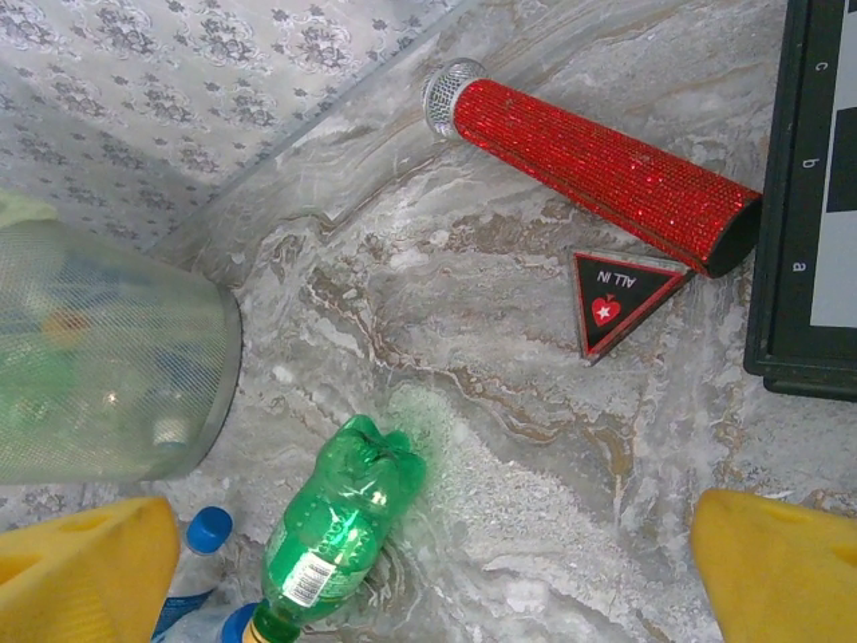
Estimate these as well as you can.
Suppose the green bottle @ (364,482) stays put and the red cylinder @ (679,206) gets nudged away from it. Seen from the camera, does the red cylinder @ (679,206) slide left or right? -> right
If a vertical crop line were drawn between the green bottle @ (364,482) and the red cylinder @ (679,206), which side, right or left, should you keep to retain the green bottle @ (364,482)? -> left
